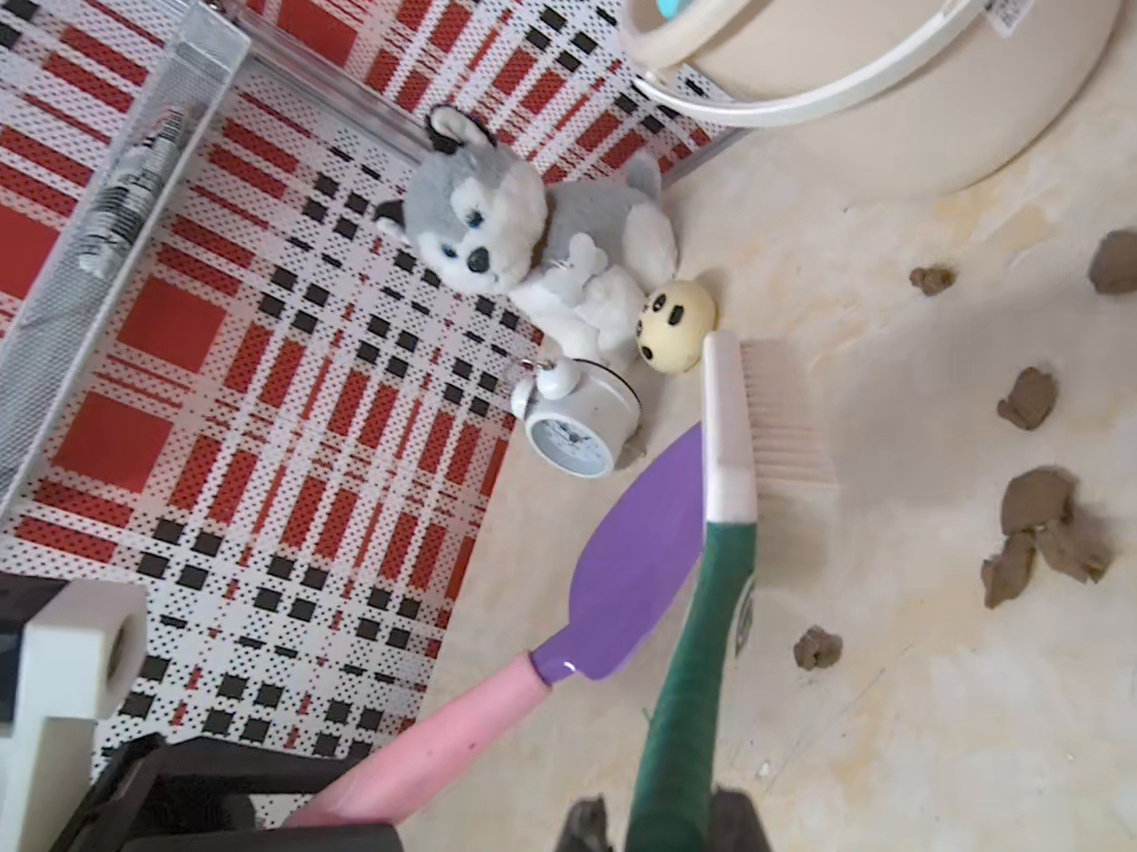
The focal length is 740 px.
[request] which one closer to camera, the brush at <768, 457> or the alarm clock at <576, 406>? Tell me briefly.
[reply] The brush, it seems.
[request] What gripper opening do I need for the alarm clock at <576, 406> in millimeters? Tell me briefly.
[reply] Around 95 millimeters across.
